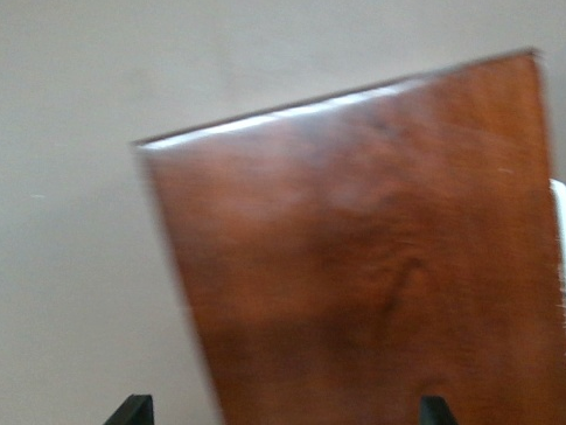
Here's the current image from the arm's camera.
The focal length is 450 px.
In the actual world, the point at (240, 164) is how far from the box at (381, 307)?
[a] 9.3 cm
[b] 13.1 cm
[c] 4.7 cm
[d] 6.6 cm
-> b
How far away from the viewer does the point at (305, 193) sit?
[a] 13.6 cm
[b] 28.9 cm
[c] 61.3 cm
[d] 130.3 cm
-> b
Estimate depth: the box at (381, 307).
[a] 13.8 cm
[b] 20.2 cm
[c] 43.5 cm
[d] 29.7 cm
-> d
What's the camera depth reading for the point at (240, 164)?
[a] 19.0 cm
[b] 66.1 cm
[c] 28.8 cm
[d] 43.7 cm
-> c
What's the length of the vector from the point at (390, 105) to the point at (484, 269)?
[a] 50.6 cm
[b] 25.0 cm
[c] 12.3 cm
-> c
